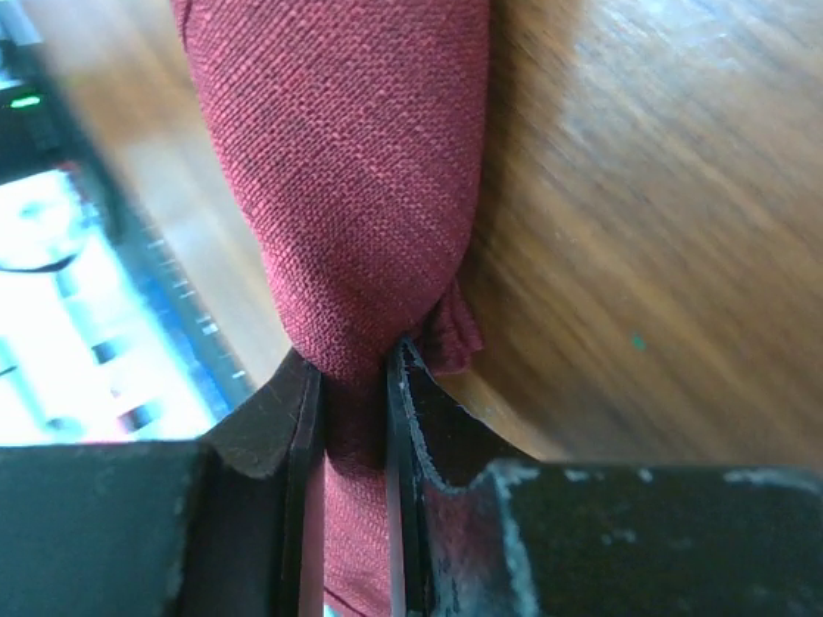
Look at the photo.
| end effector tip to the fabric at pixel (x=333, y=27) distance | 84 millimetres |
